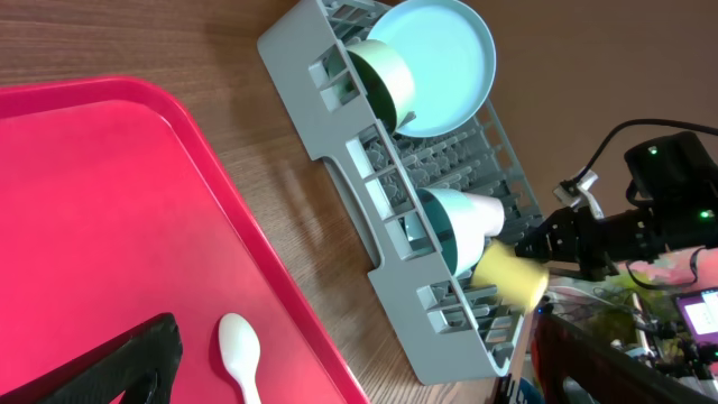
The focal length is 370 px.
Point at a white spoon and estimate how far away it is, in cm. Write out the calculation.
Pixel: (238, 336)
Edges: (222, 358), (258, 358)
Apparent span = 258 - 222 = 36 px
Real span ≈ 2.8 cm
Distance from the camera = focal length × real span / apparent span = 370 × 2.8 / 36 = 28.8 cm
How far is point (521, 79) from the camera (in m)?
0.755
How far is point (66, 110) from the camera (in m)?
0.263
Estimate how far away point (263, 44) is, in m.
0.423
